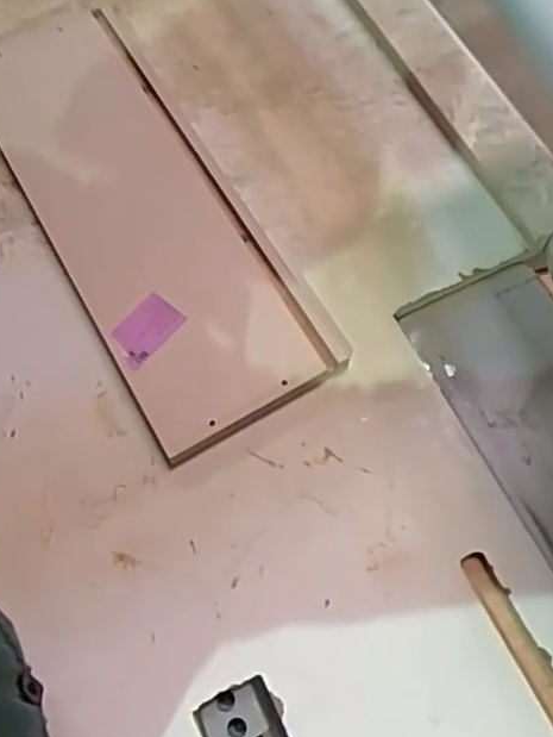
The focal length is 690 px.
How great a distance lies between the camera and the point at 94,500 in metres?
0.53

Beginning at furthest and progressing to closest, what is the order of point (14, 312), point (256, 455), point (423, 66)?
point (423, 66) → point (14, 312) → point (256, 455)

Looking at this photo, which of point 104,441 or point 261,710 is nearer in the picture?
point 261,710

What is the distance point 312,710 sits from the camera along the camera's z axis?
46.4 cm

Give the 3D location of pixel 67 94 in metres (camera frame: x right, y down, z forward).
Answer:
(-0.195, -0.255, 0.656)

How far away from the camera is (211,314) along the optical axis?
563mm

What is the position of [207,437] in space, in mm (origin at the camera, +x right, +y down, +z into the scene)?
(-52, 53, 526)

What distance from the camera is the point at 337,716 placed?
1.516ft

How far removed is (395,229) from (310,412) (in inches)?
7.27

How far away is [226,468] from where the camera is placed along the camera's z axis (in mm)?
531

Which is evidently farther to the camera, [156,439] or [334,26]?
[334,26]

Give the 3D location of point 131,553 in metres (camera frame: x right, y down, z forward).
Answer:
(-0.107, 0.137, 0.512)

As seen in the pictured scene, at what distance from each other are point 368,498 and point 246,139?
0.35 metres

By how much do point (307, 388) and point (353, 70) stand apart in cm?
33.8

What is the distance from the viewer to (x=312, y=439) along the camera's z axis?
0.54m

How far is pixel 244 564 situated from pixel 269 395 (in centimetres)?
12.8

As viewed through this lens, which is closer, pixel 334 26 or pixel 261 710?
pixel 261 710

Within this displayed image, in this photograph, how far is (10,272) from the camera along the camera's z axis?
60.2cm

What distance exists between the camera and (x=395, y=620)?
0.49 metres

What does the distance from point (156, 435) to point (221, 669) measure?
175 millimetres

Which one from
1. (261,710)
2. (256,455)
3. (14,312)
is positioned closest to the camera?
(261,710)

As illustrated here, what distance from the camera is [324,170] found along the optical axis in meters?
0.63

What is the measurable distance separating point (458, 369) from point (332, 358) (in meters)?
0.10
